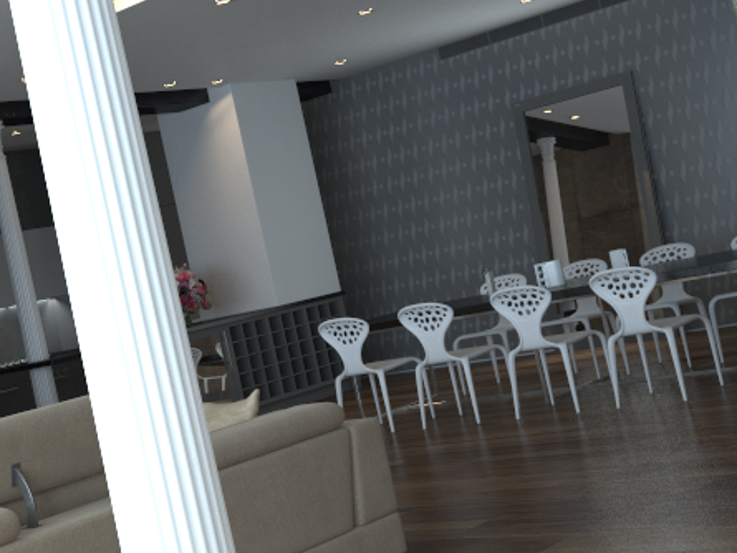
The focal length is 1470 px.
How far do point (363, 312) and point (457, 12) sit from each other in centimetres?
391

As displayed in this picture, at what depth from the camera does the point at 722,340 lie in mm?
11680

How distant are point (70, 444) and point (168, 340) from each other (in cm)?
260

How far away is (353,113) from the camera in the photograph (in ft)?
48.2

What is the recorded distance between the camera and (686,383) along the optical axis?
376 inches

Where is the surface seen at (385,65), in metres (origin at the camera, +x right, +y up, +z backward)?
(0.16, 2.06, -14.39)

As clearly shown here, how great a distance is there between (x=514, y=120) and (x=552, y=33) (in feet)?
2.83

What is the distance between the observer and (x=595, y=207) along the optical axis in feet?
43.1

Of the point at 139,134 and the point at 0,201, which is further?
the point at 0,201

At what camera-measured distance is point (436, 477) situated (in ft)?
25.5

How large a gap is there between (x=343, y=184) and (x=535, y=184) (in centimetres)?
226

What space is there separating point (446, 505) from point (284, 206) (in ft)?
22.7

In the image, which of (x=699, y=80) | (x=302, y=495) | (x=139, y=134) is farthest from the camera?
(x=699, y=80)

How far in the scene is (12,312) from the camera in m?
14.7

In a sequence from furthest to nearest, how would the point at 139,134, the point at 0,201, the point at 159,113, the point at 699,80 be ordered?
the point at 159,113 → the point at 699,80 → the point at 0,201 → the point at 139,134

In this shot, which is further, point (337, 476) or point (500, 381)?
point (500, 381)

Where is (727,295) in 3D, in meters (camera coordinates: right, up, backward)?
(2.39, -0.12, -10.16)

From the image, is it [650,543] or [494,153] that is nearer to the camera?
[650,543]

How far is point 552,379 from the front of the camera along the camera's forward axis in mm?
11320

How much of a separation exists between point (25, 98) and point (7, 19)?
3104 mm

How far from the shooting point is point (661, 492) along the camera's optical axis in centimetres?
623

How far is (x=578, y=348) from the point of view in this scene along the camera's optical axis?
13295 mm

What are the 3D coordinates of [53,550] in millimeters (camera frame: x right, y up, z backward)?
(-960, -839, -4429)
